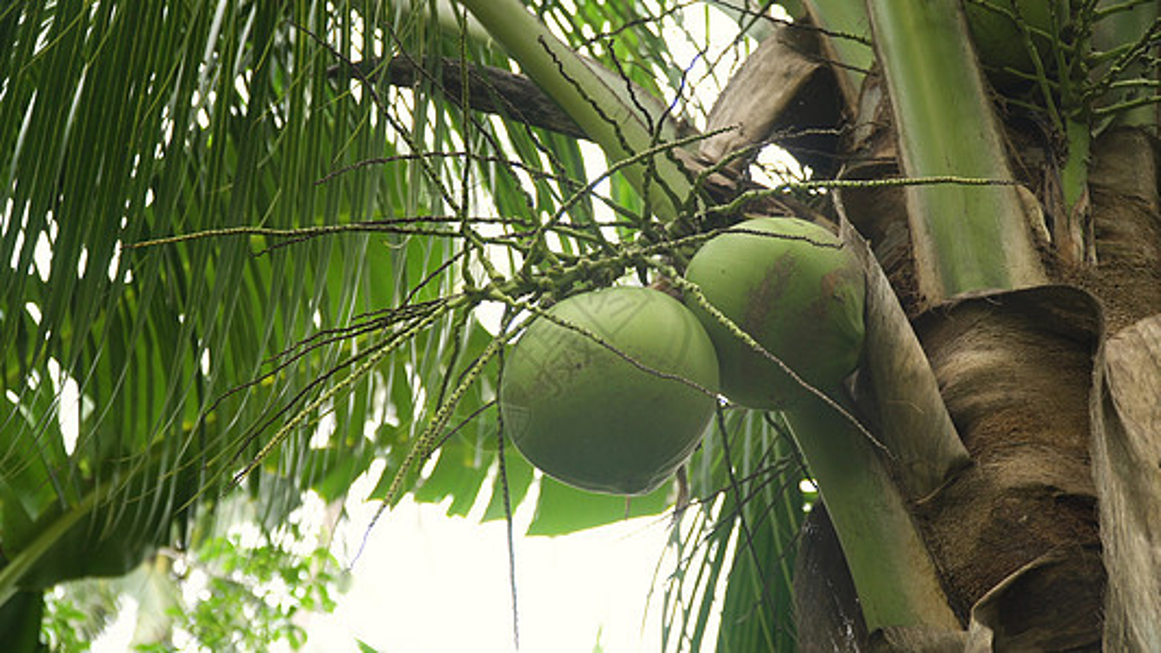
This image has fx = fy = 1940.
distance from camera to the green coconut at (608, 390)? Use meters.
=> 1.76
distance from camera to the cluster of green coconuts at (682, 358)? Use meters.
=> 1.78
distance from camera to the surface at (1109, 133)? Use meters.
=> 2.11
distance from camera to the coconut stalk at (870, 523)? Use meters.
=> 1.83
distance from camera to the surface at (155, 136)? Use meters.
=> 2.22
